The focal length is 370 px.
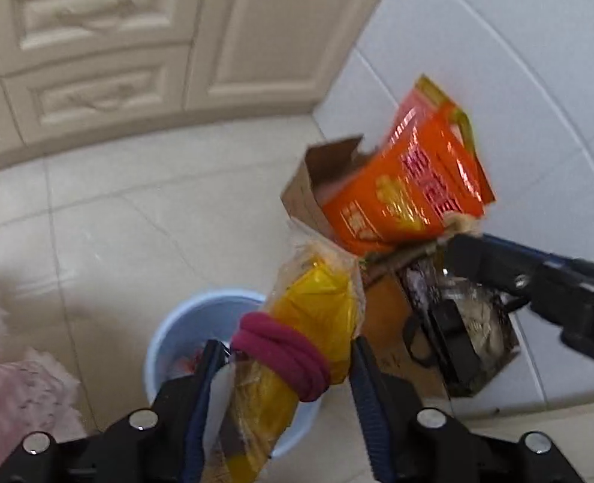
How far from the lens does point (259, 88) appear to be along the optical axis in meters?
0.882

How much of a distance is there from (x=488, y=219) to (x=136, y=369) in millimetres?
758

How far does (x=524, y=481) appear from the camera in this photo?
0.051 metres

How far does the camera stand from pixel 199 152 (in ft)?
3.010

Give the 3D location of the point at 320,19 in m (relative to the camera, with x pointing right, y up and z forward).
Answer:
(0.058, 0.505, 0.730)

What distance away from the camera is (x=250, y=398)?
0.098 meters

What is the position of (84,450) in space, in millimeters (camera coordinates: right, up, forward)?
(-47, -46, 62)

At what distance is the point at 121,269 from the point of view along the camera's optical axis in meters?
0.723

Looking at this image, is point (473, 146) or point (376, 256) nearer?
point (473, 146)

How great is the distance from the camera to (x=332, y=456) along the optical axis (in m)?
0.701

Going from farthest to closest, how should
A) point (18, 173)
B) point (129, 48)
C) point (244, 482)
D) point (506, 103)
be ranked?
1. point (18, 173)
2. point (129, 48)
3. point (506, 103)
4. point (244, 482)

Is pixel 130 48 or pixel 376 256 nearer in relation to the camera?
pixel 130 48

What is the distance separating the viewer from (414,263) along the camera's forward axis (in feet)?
2.104

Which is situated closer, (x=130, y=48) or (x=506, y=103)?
(x=506, y=103)

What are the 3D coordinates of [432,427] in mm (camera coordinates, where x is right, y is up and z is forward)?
(31, -41, 71)

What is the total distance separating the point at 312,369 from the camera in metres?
0.100

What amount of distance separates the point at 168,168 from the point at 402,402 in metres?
0.885

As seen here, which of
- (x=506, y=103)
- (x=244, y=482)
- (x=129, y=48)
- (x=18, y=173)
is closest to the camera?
(x=244, y=482)

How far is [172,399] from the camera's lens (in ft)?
0.270

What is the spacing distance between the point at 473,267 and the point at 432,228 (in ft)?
1.971

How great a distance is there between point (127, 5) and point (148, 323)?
2.036 feet

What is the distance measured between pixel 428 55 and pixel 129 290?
31.41 inches

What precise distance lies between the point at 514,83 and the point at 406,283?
0.417 m
